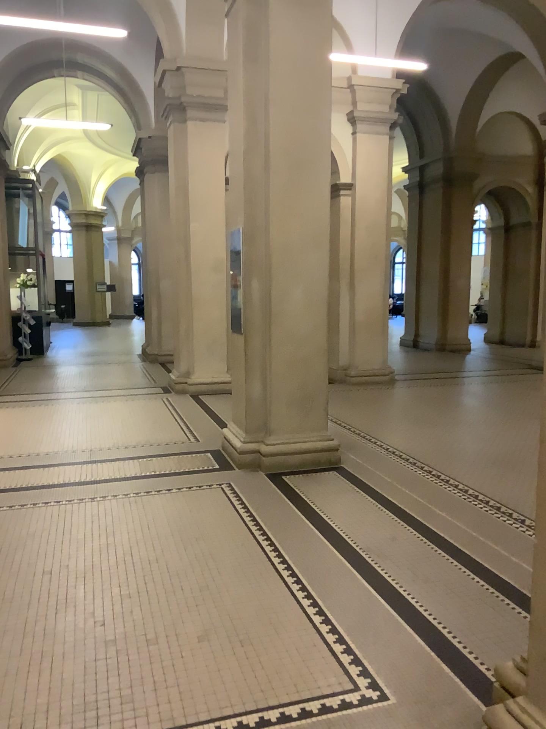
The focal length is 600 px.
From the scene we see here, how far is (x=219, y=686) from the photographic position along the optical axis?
233 centimetres

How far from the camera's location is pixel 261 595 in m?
3.02

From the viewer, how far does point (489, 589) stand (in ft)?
10.1

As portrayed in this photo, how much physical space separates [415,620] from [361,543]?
0.84 m

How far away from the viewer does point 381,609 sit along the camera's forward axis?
289 cm

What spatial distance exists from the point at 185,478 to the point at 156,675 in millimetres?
2485

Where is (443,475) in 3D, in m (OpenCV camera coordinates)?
(1.38, 0.96, 4.86)

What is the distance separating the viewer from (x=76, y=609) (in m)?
2.89

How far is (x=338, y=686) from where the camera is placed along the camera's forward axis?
234 cm

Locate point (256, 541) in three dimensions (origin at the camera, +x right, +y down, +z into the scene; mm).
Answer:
(-97, 1120, 3668)

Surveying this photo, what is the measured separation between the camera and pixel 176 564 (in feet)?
11.0

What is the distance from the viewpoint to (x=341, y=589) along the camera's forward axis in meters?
3.08

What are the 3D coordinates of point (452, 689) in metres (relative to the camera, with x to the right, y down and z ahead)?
(0.69, 1.28, 2.32)

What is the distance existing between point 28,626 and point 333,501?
2.24 meters

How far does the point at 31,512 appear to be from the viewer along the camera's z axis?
4152 mm
